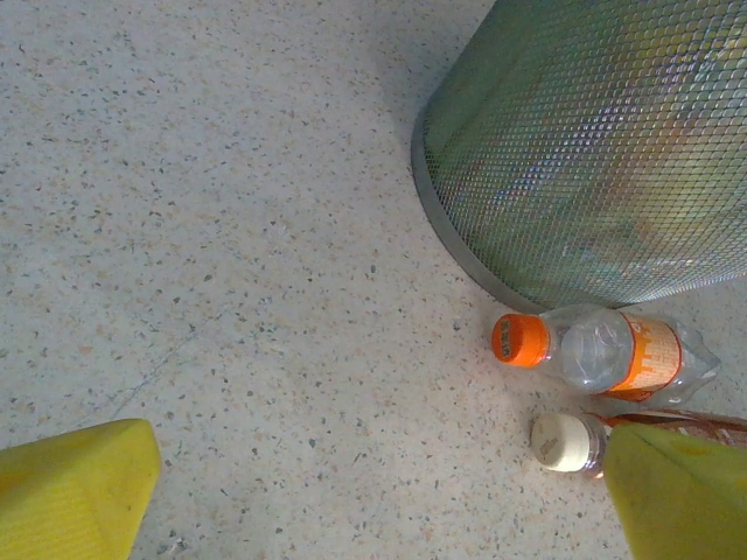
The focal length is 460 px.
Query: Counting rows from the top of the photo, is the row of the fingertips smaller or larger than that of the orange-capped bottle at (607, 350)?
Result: Larger
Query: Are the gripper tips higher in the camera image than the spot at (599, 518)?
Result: Yes
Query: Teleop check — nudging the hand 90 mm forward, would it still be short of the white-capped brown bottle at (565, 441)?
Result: Yes
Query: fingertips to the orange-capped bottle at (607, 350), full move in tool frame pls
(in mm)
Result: 132 to the right; 83 down; 150 forward
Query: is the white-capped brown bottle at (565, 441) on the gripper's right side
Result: Yes
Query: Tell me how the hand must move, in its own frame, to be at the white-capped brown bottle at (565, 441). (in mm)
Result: 104 to the right; 124 down; 119 forward
